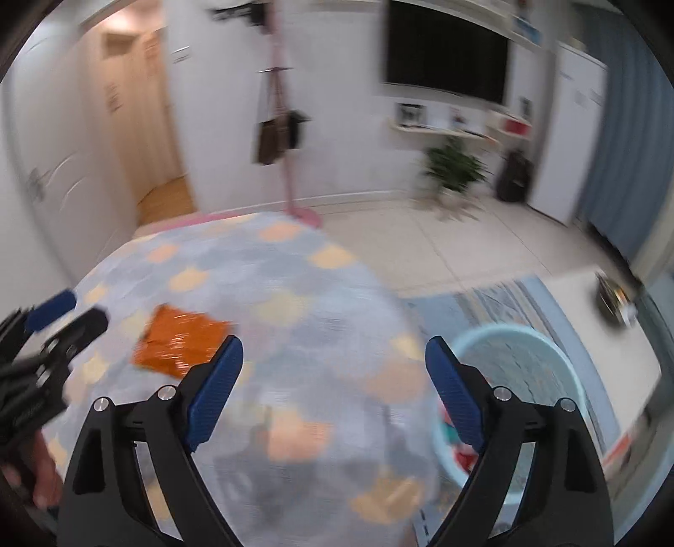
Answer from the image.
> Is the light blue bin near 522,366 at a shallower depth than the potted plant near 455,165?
yep
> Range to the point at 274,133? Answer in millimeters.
1191mm
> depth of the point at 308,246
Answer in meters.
0.335m
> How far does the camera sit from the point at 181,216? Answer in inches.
73.6in
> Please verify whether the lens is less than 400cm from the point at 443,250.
yep
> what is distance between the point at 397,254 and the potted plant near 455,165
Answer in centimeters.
80.7cm
